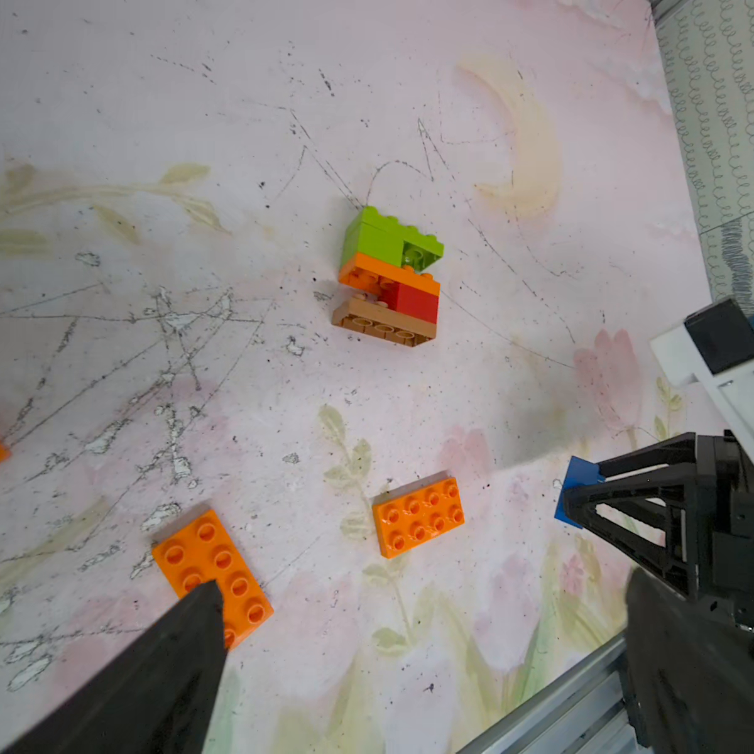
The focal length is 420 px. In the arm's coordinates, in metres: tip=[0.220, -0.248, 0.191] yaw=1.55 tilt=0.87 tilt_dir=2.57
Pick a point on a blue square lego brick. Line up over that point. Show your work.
Blue square lego brick: at (580, 472)
Spot straight below the gripper: (261, 527)
Gap right in the image ~ 0.193 m
Gap up in the image ~ 0.029 m
Image right, in the arm's axes = (cos(yaw), sin(yaw)) = (cos(1.55), sin(1.55)) = (0.021, 1.000)
Image up, in the arm's axes = (-sin(yaw), cos(yaw)) = (-1.000, 0.021)
Move = gap right * image right + gap up * image up = 0.193 * (0.021, 1.000) + 0.029 * (-1.000, 0.021) = (-0.025, 0.194) m
Goal = tip + move = (0.220, -0.248) + (-0.025, 0.194) = (0.195, -0.054) m
Distance to move = sqrt((-0.025)**2 + 0.194**2) = 0.196 m
Lined up before moving (within 0.02 m)? 0.196 >= 0.02, so no
